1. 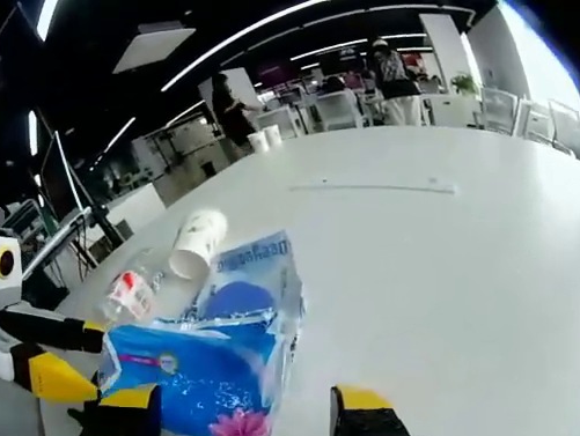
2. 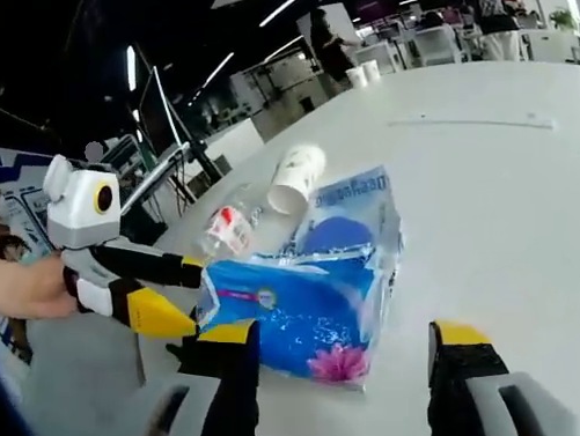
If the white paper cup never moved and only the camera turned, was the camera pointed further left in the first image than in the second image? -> No
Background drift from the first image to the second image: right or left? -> Right
